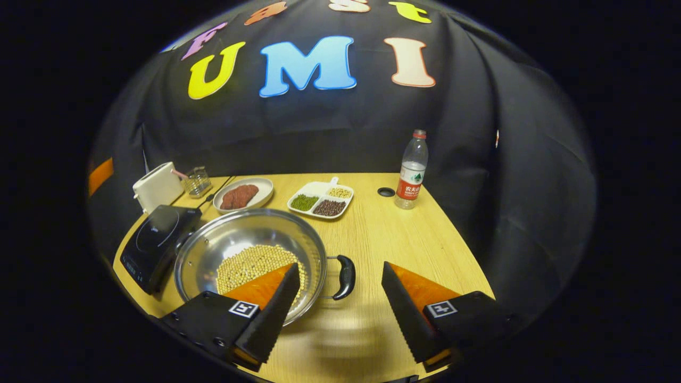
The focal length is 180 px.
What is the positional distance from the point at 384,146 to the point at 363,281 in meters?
0.522

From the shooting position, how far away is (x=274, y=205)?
47.1 cm

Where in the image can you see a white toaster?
[157,185]

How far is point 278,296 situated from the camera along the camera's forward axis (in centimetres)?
8.6

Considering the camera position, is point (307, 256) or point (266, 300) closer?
point (266, 300)

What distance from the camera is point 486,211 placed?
1.700 ft

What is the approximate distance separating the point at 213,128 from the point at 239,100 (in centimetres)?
19.8

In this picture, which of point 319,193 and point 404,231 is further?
point 319,193

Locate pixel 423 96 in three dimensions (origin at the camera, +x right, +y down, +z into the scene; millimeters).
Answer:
(300, -411, 472)

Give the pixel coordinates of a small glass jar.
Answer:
[197,181]

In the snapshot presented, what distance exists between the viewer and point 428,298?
0.077m

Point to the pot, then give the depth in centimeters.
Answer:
(250,255), 28.7 centimeters

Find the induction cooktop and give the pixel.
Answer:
[159,239]

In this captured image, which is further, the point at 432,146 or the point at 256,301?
the point at 432,146

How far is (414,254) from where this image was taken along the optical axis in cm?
30.1

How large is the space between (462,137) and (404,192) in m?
0.397

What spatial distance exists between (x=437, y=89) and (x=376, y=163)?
16.82 inches

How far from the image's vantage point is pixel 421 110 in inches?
19.92

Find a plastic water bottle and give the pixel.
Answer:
[412, 171]

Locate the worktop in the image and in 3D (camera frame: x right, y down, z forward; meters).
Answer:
(404,234), at (0.141, 0.098, 0.354)

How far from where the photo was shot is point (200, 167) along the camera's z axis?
0.506 metres

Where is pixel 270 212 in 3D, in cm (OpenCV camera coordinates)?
(-14.8, 4.0, 32.9)

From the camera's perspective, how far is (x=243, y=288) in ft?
0.291
